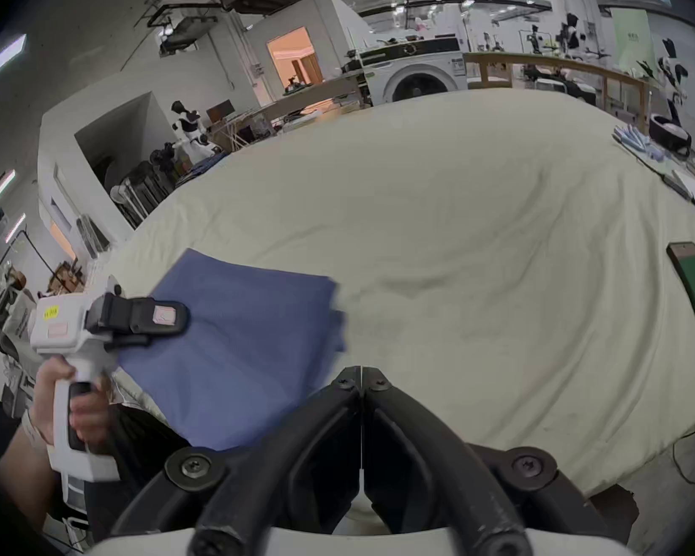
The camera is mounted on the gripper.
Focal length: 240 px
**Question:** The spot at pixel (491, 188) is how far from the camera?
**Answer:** 24.4 centimeters

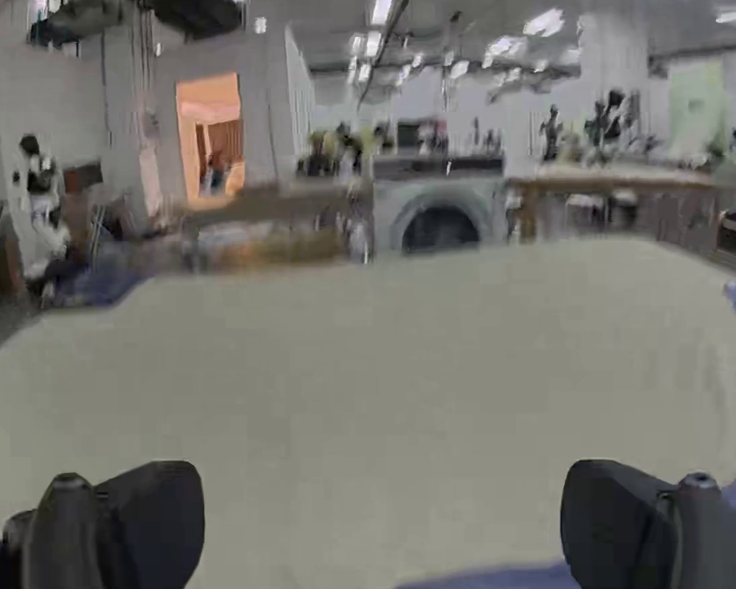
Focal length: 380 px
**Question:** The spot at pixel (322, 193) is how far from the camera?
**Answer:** 157.6 centimeters

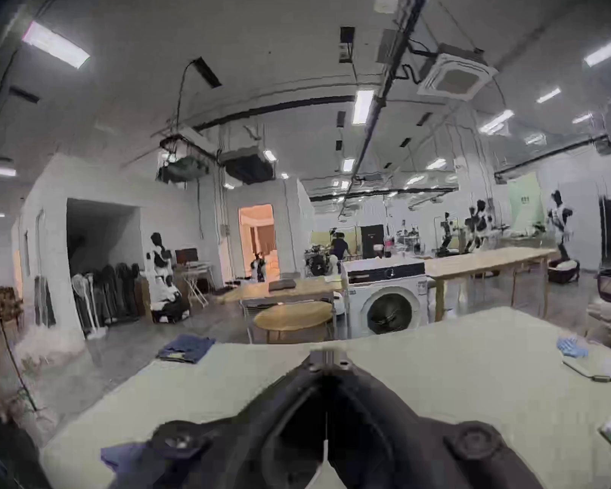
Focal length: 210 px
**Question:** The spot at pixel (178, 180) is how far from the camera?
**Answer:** 552.8 centimeters

